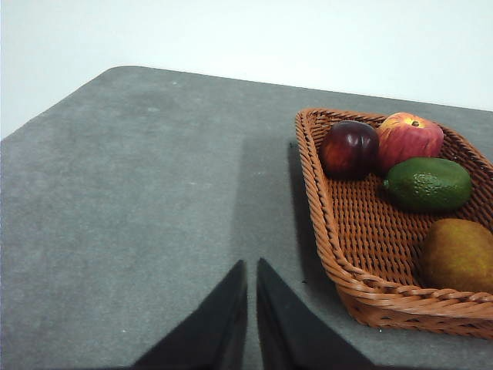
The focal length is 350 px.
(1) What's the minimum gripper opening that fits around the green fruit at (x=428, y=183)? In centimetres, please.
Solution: 5.4
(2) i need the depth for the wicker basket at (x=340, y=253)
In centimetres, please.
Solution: 21.4
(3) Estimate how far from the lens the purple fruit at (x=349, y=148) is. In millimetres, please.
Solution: 366
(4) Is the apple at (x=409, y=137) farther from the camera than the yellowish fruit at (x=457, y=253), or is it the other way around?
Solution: apple
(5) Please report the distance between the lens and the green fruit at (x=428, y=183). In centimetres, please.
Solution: 32.7
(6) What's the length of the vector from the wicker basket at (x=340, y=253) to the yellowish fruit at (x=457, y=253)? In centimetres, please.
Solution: 9.6
